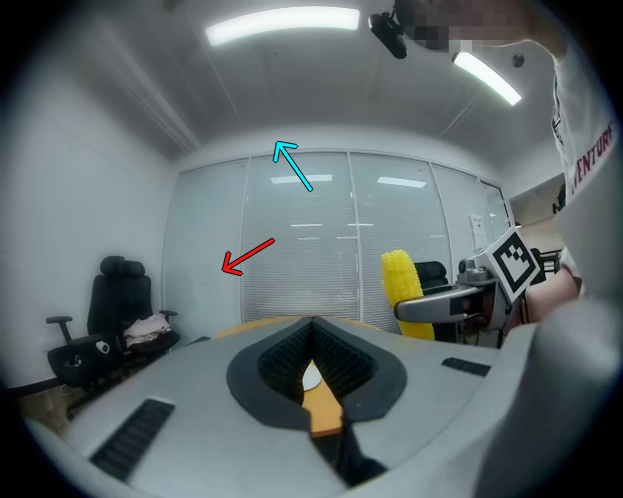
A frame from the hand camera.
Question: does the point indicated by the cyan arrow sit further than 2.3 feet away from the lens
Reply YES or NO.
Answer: YES

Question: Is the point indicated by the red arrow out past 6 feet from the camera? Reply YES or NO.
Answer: NO

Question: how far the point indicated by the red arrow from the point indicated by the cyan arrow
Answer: 4.8 feet

